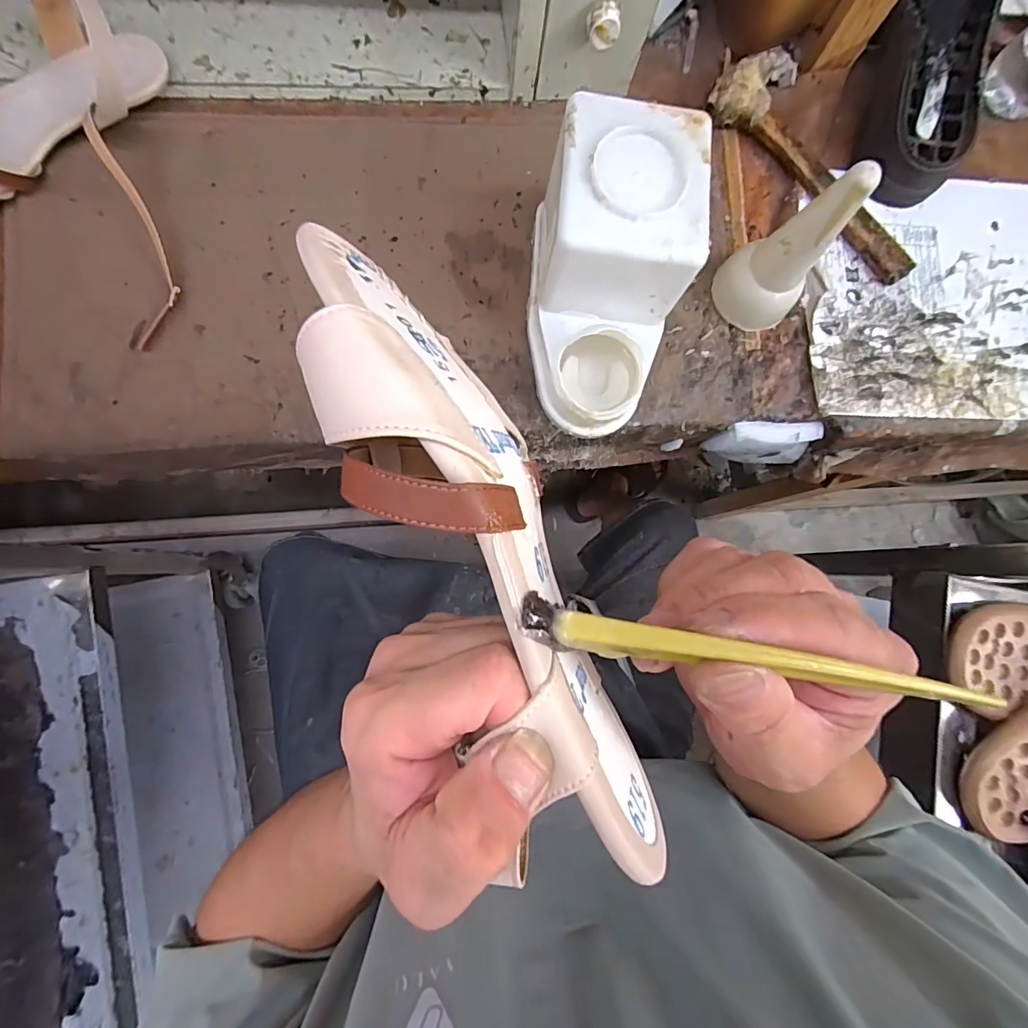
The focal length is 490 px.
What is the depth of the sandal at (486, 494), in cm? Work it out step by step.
Edge pixels: (297, 246), (662, 833)
Real size parallel to the image plane ≈ 21.1 cm
Apparent size = √((662 - 297)² + (833 - 246)²) = 691 px
Depth = focal length · real size / apparent size = 490 · 21.1 / 691 = 15.0 cm
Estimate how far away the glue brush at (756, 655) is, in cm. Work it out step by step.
Edge pixels: (521, 606), (1002, 710)
Real size parallel to the image plane ≈ 13.3 cm
Apparent size = √((1002 - 521)² + (710 - 606)²) = 492 px
Depth = focal length · real size / apparent size = 490 · 13.3 / 492 = 13.2 cm
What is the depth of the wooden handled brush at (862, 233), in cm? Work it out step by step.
Edge pixels: (728, 51), (882, 283)
Real size parallel to the image plane ≈ 25.1 cm
Apparent size = √((882 - 728)² + (283 - 51)²) = 278 px
Depth = focal length · real size / apparent size = 490 · 25.1 / 278 = 44.2 cm
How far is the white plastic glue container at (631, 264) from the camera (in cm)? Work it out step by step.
Edge pixels: (644, 101), (588, 437)
Real size parallel to the image plane ≈ 25.4 cm
Apparent size = √((644 - 588)² + (437 - 101)²) = 341 px
Depth = focal length · real size / apparent size = 490 · 25.4 / 341 = 36.5 cm
